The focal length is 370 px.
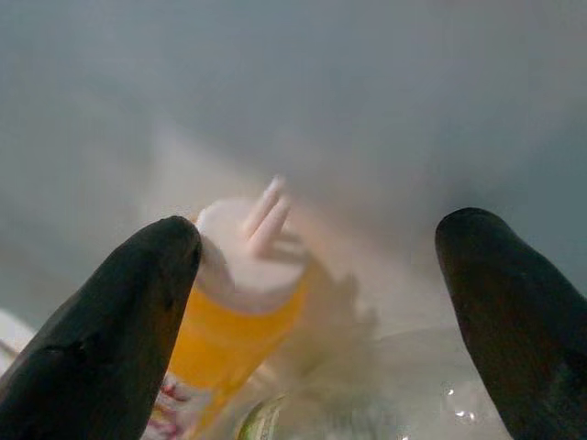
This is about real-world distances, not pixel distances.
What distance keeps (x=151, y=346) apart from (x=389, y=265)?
7.4cm

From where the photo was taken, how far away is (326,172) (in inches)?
4.01

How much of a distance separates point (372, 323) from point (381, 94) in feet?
0.26

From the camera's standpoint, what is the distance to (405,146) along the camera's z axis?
92 mm

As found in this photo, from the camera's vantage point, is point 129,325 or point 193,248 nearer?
point 129,325

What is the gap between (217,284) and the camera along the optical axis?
3.62 inches

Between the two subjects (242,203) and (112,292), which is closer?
(112,292)

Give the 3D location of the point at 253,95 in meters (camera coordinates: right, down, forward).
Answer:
(-0.010, -0.032, 0.098)

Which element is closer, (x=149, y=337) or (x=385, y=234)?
(x=149, y=337)

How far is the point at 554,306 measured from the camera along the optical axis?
63mm

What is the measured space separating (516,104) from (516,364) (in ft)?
0.18

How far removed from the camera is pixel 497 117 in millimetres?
82

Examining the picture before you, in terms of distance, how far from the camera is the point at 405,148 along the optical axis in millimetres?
92

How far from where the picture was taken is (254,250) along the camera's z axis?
3.78 inches

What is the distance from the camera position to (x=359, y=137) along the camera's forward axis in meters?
0.09

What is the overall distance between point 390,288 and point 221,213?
5.9 cm

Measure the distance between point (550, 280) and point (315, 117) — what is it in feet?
0.20

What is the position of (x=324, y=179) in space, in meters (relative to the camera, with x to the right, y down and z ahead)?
(0.009, -0.010, 0.104)

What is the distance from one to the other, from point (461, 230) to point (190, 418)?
113mm

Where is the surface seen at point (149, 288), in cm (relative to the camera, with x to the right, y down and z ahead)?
(-2.7, 1.4, 7.0)

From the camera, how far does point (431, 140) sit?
89mm
